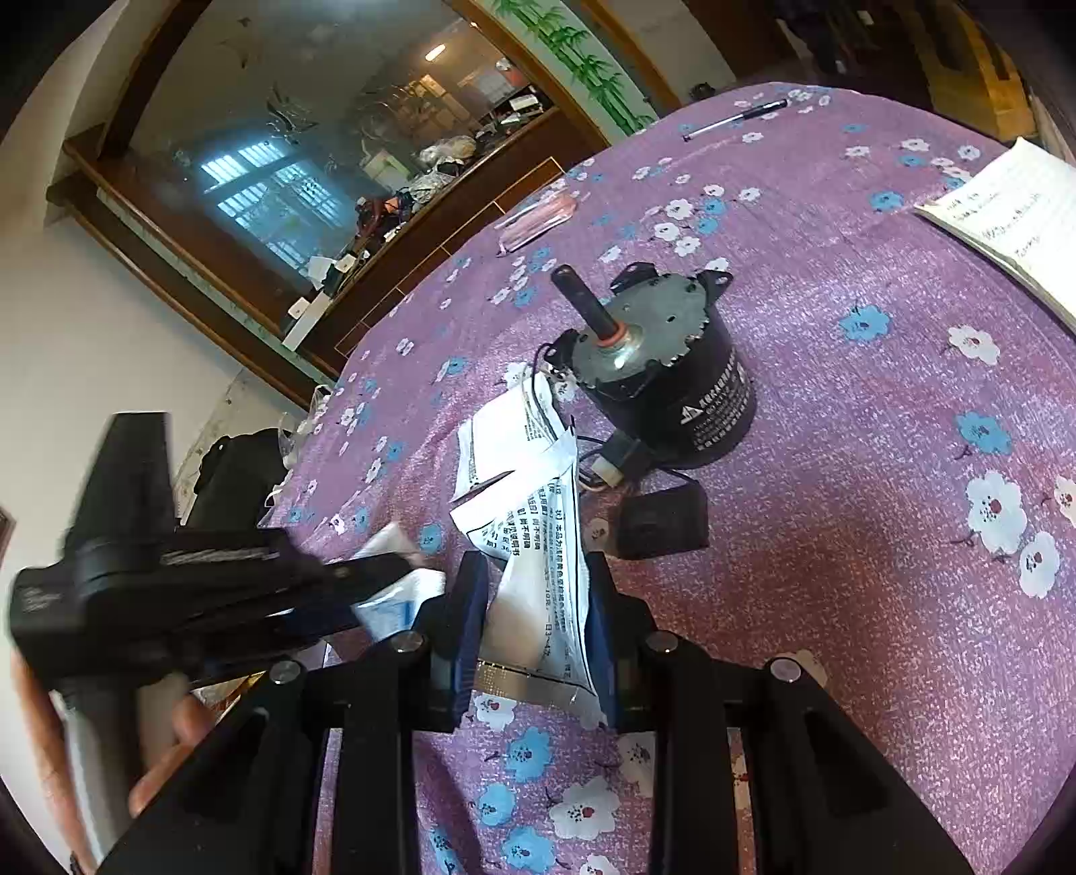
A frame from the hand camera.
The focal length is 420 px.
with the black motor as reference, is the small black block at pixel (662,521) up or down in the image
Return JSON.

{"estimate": "down"}

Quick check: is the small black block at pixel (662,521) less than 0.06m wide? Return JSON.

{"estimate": true}

